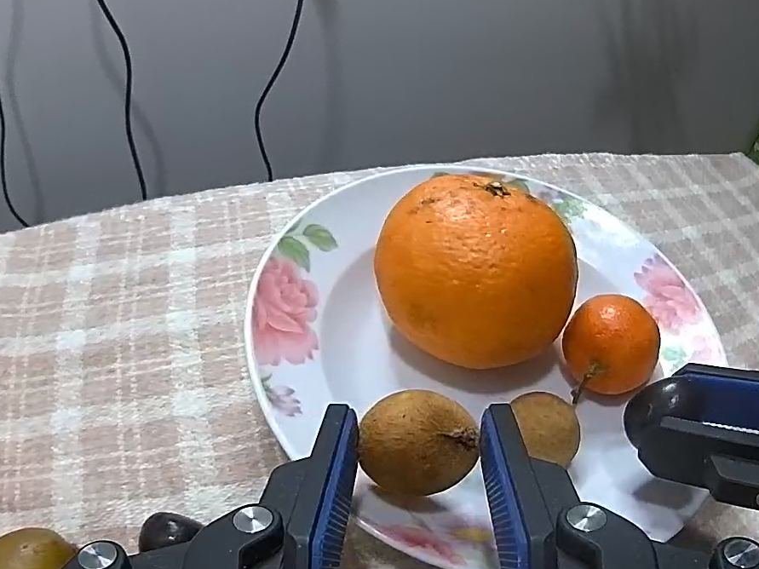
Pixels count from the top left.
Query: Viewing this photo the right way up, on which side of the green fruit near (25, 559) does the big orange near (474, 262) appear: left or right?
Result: Right.
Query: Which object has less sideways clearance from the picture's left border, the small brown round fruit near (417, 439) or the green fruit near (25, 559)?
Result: The green fruit.
